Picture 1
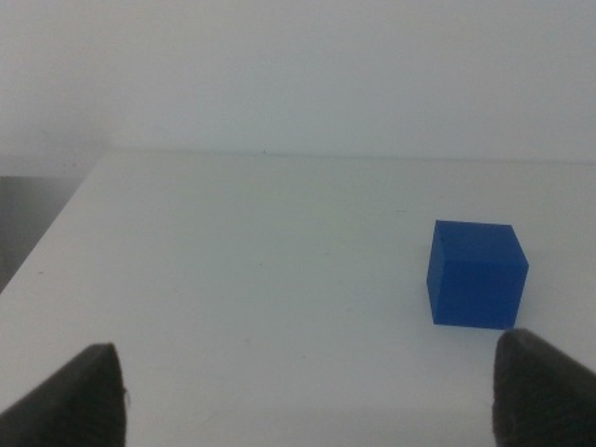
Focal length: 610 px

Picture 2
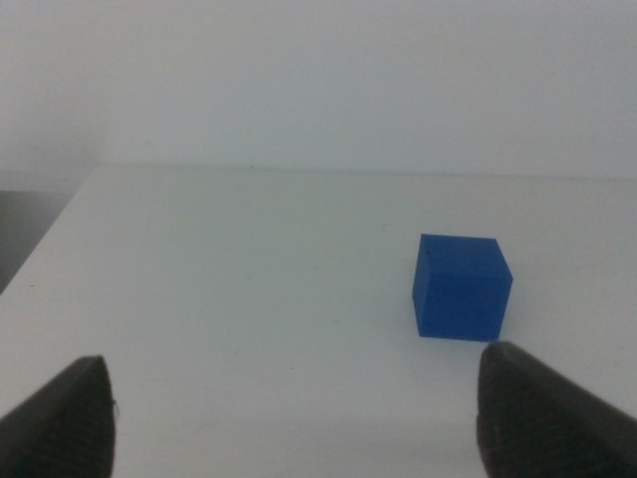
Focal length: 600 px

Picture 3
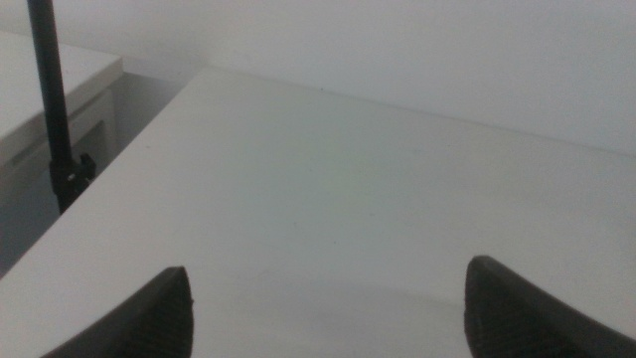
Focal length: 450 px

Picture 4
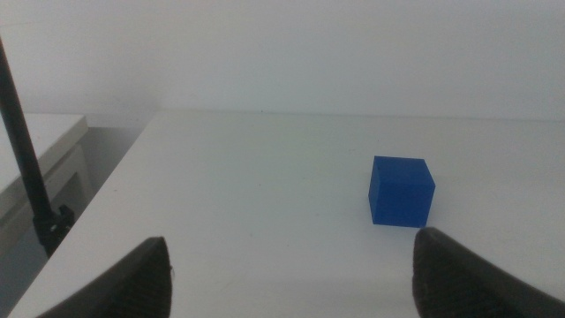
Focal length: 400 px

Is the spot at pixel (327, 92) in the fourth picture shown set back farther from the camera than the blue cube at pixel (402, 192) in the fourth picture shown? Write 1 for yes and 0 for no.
1

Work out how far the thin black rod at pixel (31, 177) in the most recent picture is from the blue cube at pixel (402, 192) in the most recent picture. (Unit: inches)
14.1 inches

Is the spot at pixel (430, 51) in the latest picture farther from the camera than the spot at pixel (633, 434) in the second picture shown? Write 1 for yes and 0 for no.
1

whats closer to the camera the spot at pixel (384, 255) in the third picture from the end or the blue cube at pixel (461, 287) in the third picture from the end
the blue cube at pixel (461, 287) in the third picture from the end

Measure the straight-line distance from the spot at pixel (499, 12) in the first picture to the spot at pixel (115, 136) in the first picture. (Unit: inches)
15.3 inches

